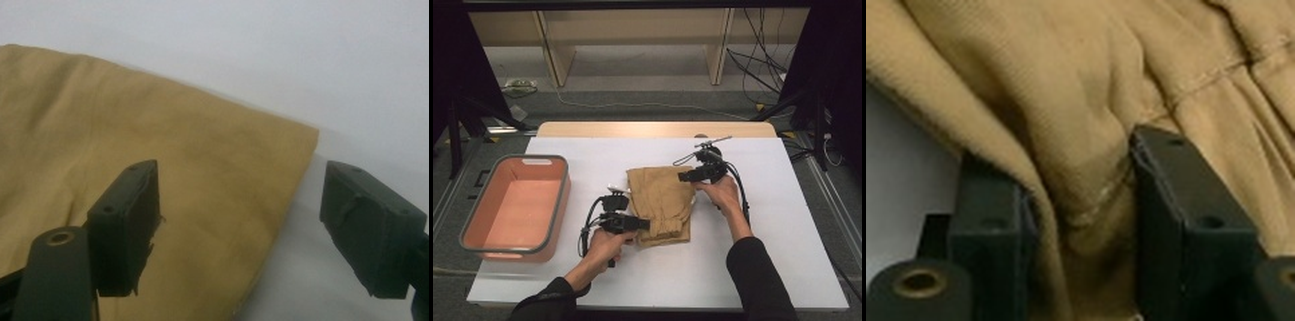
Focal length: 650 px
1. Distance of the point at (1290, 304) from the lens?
It's 69 mm away.
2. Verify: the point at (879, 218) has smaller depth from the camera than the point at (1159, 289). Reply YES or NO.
NO
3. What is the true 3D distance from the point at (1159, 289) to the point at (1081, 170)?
Just about 20 mm.
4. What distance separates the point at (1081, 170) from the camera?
It's about 94 mm away.
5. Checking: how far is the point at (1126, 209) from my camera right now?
Roughly 98 mm.
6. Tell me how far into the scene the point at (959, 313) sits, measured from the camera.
Estimated at 65 mm.
